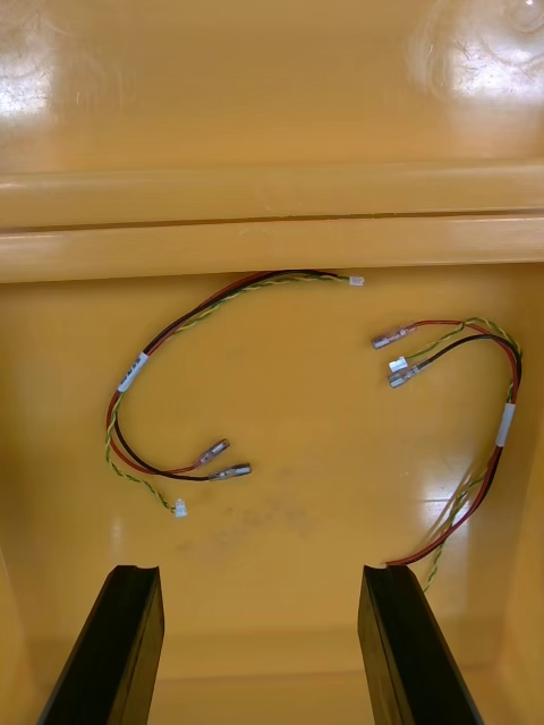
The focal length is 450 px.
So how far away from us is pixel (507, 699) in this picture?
Approx. 0.275 m
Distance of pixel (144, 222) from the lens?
Approx. 0.138 m
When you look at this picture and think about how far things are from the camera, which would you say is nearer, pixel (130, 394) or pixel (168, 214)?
Pixel (168, 214)
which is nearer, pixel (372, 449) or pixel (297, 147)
Pixel (297, 147)
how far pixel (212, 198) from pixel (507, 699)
Approx. 0.338 m
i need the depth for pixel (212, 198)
Approx. 0.136 m
